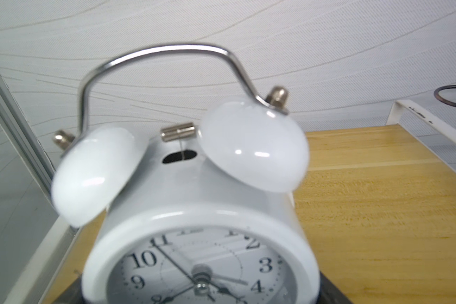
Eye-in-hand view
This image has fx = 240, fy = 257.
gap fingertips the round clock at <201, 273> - 0.7 inches.
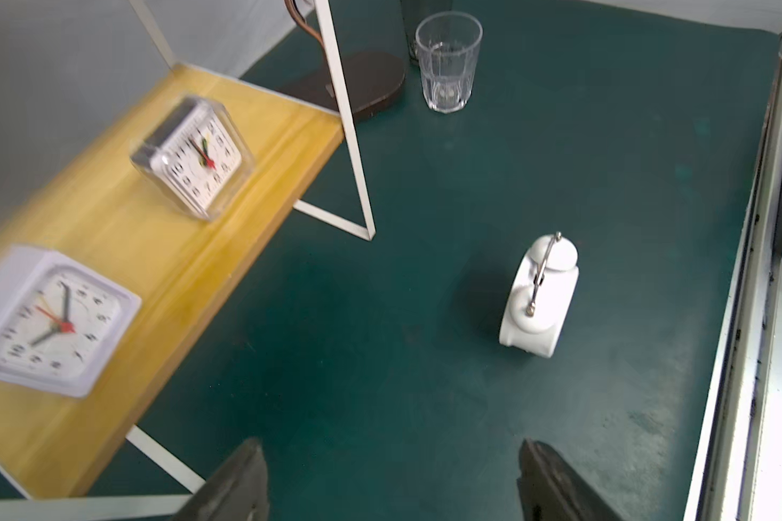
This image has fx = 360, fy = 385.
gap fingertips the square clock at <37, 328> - 7.7 inches.
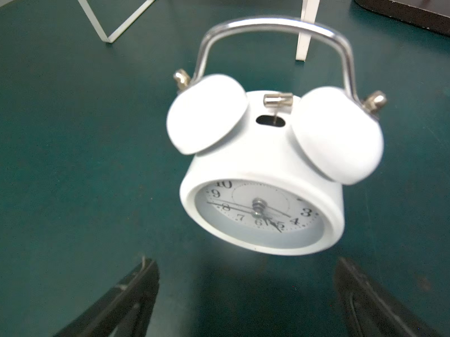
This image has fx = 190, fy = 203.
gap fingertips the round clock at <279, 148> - 2.4 inches.
